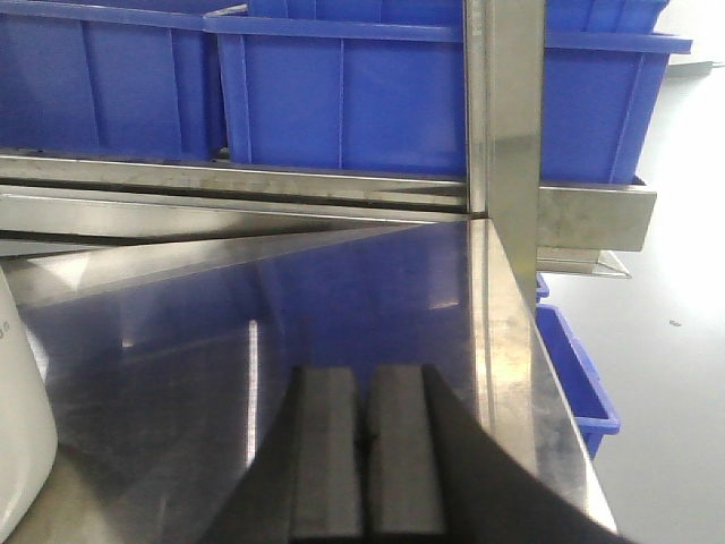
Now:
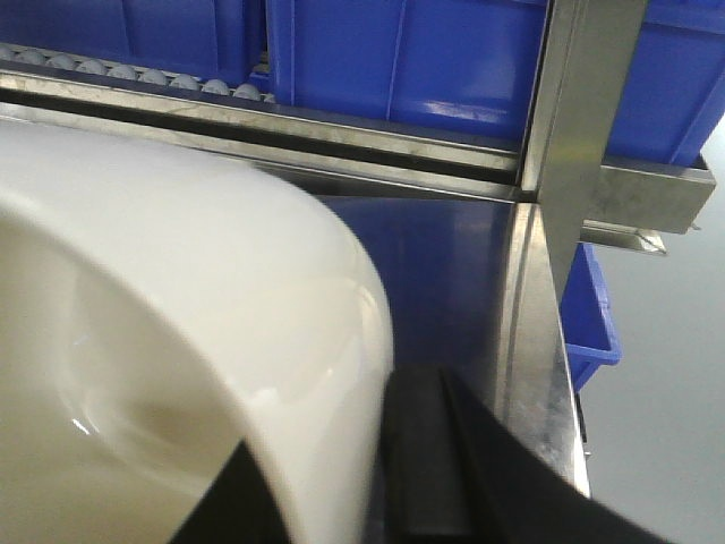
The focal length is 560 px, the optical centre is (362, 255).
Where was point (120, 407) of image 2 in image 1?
out of view
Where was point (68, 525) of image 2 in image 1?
out of view
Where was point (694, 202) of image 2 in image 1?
[642, 213]
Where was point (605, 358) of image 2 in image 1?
[605, 427]
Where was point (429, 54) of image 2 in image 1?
[370, 101]
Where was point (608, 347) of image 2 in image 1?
[605, 415]
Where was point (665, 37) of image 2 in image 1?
[575, 66]
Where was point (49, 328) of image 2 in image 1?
out of view
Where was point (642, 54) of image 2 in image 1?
[559, 84]
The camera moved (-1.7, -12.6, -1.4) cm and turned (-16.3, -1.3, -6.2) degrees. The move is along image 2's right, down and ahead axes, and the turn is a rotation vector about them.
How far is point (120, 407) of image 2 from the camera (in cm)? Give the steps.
Match in image 1: out of view, so can't triangulate
Depth ~ 16.7 cm
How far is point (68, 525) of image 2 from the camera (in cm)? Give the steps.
Match in image 1: out of view, so can't triangulate
Depth ~ 15.4 cm
